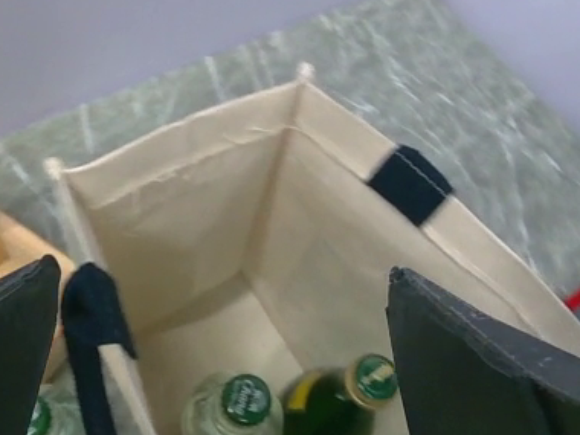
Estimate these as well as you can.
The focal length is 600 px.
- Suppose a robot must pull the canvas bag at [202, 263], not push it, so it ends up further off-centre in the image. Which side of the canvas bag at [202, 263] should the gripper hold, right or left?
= left
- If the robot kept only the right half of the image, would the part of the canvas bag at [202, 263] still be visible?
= no
